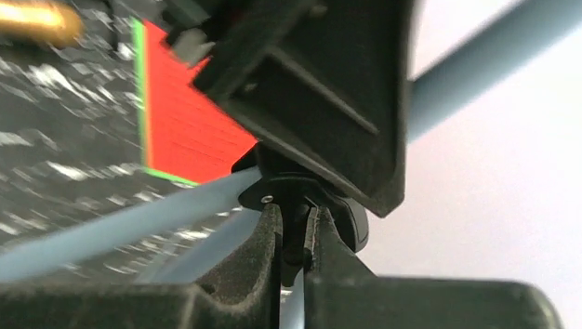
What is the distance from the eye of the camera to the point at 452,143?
57.6 cm

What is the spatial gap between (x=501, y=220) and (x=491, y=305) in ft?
1.885

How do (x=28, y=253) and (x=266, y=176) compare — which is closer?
(x=266, y=176)

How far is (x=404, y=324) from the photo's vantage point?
31 millimetres

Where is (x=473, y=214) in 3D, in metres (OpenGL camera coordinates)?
(0.259, -0.070, -0.553)

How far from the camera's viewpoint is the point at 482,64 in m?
0.125

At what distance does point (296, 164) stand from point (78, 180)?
349mm

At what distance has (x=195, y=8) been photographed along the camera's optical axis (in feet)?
0.340

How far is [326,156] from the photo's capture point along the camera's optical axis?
5.26 inches

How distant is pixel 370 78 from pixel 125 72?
1.695 ft

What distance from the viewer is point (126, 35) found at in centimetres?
60.9

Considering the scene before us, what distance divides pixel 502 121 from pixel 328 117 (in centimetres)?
50.4

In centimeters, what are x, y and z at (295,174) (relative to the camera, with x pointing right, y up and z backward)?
(0.2, -0.4, -14.7)

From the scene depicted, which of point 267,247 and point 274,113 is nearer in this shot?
point 267,247

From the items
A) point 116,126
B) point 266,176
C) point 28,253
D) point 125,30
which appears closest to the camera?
point 266,176

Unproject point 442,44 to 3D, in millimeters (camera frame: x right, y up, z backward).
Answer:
(229, 182, -594)

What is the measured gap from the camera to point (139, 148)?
0.505m

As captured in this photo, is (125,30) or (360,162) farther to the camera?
(125,30)

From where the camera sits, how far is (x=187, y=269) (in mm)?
202

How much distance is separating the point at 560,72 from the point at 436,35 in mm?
179

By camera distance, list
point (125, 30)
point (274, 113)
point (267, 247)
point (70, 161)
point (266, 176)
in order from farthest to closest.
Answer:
point (125, 30) → point (70, 161) → point (266, 176) → point (274, 113) → point (267, 247)

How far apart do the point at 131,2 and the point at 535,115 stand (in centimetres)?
63.6

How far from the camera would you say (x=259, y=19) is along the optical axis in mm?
104
